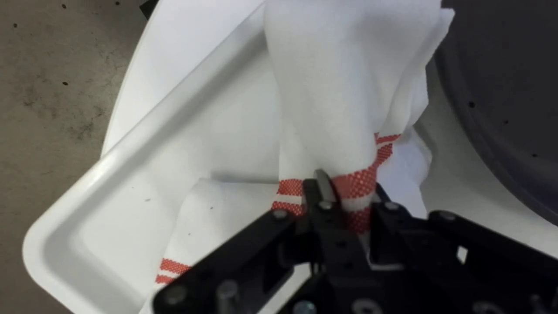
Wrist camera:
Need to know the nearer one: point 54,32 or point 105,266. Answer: point 105,266
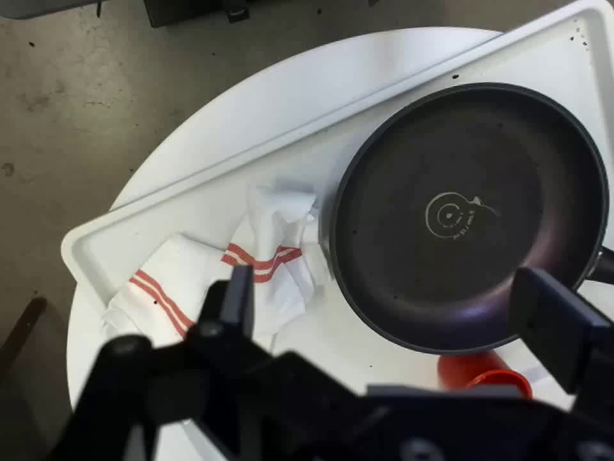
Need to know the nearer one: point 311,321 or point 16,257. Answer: point 311,321
